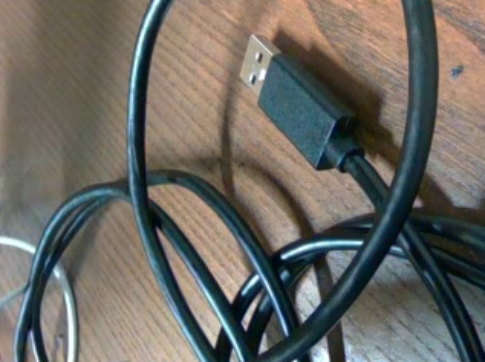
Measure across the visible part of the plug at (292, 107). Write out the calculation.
Real size ~ 1.5 cm
Endpoints: (276, 124), (319, 81)
Size in pixels = sqrt((319 - 276)**2 + (124 - 81)**2) = 61 px
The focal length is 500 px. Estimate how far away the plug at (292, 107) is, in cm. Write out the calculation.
Distance from the camera = focal length * real size / size in pixels = 500 * 1.5 / 61 = 12.3 cm
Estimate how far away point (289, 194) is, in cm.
12.9
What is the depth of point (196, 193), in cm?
13.8
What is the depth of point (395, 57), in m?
0.107
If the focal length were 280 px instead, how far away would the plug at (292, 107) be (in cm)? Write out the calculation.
Distance from the camera = focal length * real size / size in pixels = 280 * 1.5 / 61 = 6.9 cm
